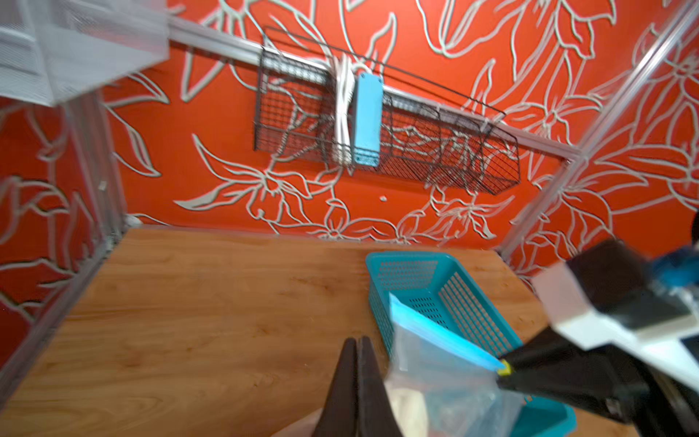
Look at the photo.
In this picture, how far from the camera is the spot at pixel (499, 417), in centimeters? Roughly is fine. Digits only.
22

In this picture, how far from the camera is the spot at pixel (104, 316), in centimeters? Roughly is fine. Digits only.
40

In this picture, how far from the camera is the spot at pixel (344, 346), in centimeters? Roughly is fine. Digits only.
9

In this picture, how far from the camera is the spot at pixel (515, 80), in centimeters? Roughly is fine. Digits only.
60

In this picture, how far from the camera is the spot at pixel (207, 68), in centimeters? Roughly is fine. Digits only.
45

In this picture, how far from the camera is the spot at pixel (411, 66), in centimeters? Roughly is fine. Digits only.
52

